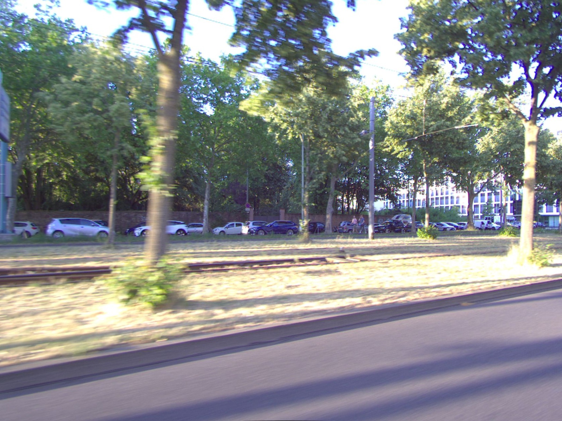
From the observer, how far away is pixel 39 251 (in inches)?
477

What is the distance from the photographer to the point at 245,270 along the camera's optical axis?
8.34 m

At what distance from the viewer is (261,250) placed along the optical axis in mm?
12816

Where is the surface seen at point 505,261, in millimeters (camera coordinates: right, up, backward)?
(6289, -1381, -9557)

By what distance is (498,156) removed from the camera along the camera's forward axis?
30.9m

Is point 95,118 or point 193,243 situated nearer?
point 95,118

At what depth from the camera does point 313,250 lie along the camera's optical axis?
13.0m

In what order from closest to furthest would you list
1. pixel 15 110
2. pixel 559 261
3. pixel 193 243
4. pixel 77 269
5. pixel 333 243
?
pixel 77 269, pixel 559 261, pixel 193 243, pixel 333 243, pixel 15 110

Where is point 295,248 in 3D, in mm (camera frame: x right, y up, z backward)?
(581, -1456, -13607)

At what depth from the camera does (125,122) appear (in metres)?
13.2

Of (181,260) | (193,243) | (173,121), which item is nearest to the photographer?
(181,260)

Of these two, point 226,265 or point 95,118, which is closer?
point 226,265

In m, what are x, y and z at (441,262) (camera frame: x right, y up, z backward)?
(4.69, -1.46, -9.97)

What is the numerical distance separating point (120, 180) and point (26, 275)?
34327 millimetres

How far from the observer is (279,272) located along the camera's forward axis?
26.9 ft

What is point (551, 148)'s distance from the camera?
33.5 m

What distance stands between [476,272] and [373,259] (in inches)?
114

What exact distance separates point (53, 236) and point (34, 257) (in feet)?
38.6

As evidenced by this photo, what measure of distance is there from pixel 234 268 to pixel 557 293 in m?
6.81

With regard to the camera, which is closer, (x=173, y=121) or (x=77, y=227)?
(x=173, y=121)

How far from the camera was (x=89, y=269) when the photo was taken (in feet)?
28.0

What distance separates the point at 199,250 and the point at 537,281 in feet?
32.7

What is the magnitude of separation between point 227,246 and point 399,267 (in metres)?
8.31
